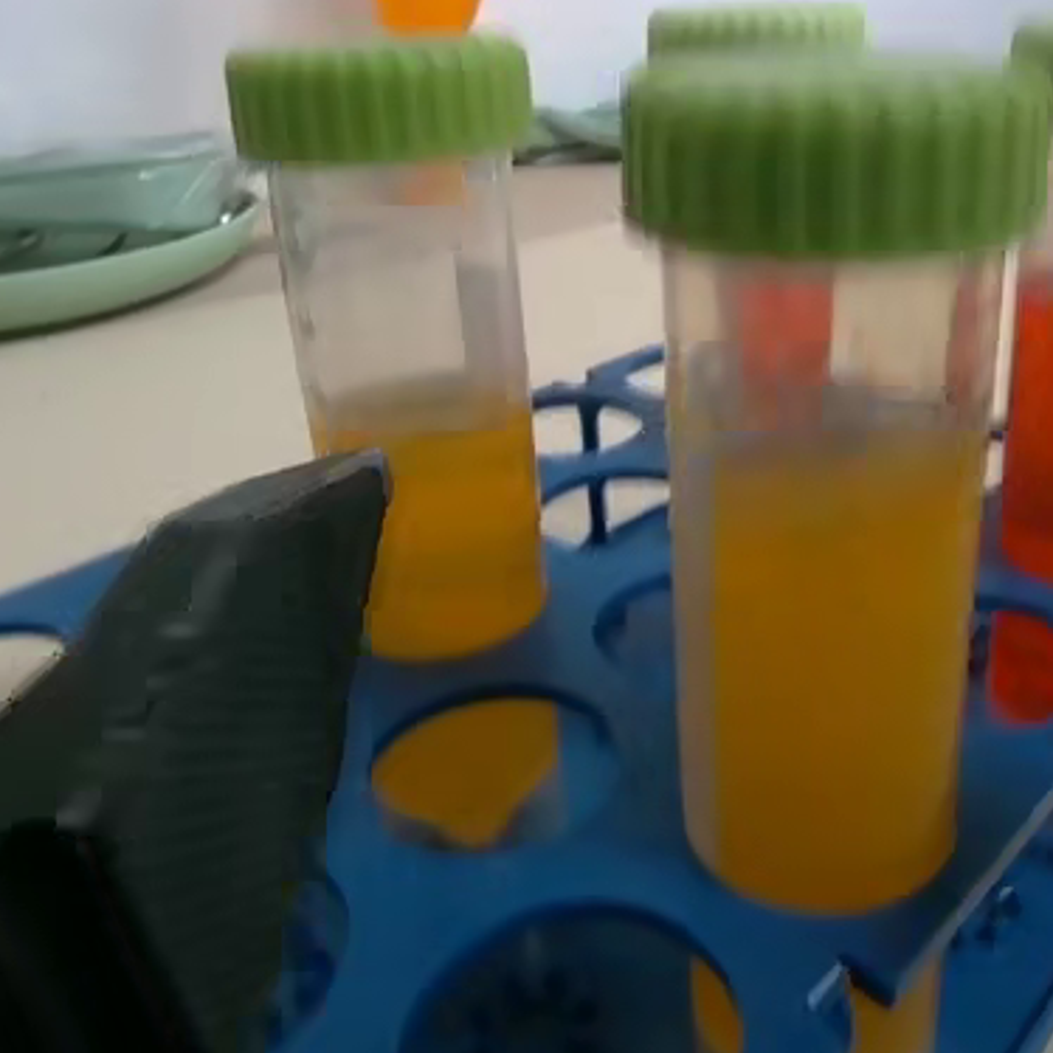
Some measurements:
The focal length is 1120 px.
I'm curious how wide the green cap near [384, 102] is.
1.3 centimetres

What's the end-to-end length of the green cap near [384, 102]?
3.3 centimetres

What is the distance between the camera and the green cap near [384, 102]?
11.7 centimetres

